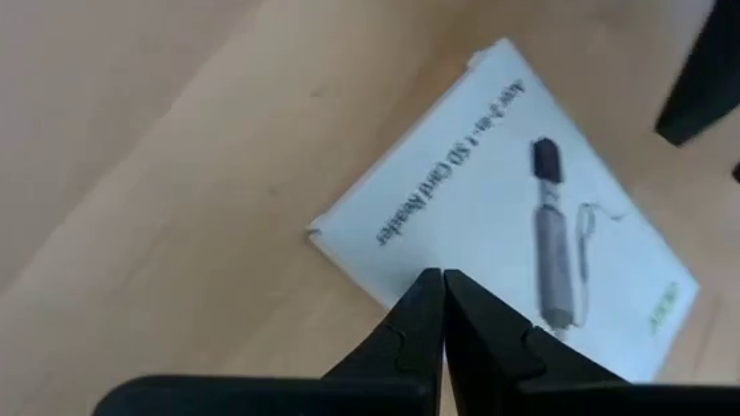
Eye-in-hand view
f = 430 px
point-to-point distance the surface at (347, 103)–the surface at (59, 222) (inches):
3
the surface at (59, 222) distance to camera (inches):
4
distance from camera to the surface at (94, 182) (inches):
4
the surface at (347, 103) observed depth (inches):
5
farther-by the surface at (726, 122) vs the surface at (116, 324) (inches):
4
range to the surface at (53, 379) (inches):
4
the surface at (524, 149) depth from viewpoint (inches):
5
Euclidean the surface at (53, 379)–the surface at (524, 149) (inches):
5
